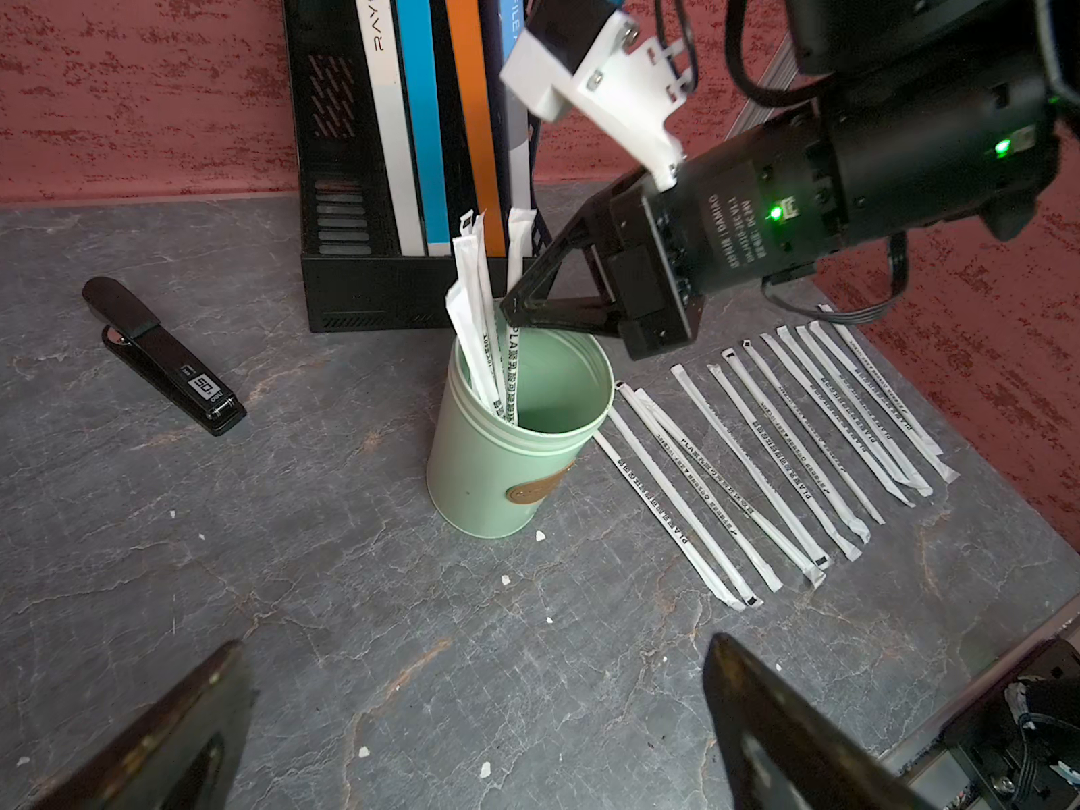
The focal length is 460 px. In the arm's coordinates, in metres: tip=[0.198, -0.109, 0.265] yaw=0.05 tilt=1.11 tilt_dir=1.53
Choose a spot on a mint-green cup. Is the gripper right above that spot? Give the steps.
Mint-green cup: at (497, 465)
Going straight down, the gripper lands at: (400, 725)
Offset right in the picture ≈ 0.042 m
Offset up in the picture ≈ 0.125 m
Picture right, in the arm's axes = (cos(yaw), sin(yaw)) = (cos(0.05), sin(0.05)) = (0.999, 0.050)
Picture up, in the arm's axes = (-sin(yaw), cos(yaw)) = (-0.050, 0.999)
Move = offset right * picture right + offset up * picture up = 0.042 * (0.999, 0.050) + 0.125 * (-0.050, 0.999) = (0.036, 0.127) m
New position = tip + move = (0.198, -0.109) + (0.036, 0.127) = (0.234, 0.018) m
Distance to move = sqrt(0.036^2 + 0.127^2) = 0.132 m
Lined up (within 0.02 m)? 0.132 >= 0.02, so no
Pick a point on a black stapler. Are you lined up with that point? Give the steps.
Black stapler: at (138, 339)
Going straight down, the gripper lands at: (400, 725)
Offset right in the picture ≈ -0.235 m
Offset up in the picture ≈ 0.235 m
Picture right, in the arm's axes = (cos(yaw), sin(yaw)) = (cos(0.05), sin(0.05)) = (0.999, 0.050)
Picture up, in the arm's axes = (-sin(yaw), cos(yaw)) = (-0.050, 0.999)
Move = offset right * picture right + offset up * picture up = -0.235 * (0.999, 0.050) + 0.235 * (-0.050, 0.999) = (-0.247, 0.223) m
New position = tip + move = (0.198, -0.109) + (-0.247, 0.223) = (-0.049, 0.114) m
Distance to move = sqrt((-0.247)^2 + 0.223^2) = 0.333 m
Lined up (within 0.02 m)? 0.333 >= 0.02, so no
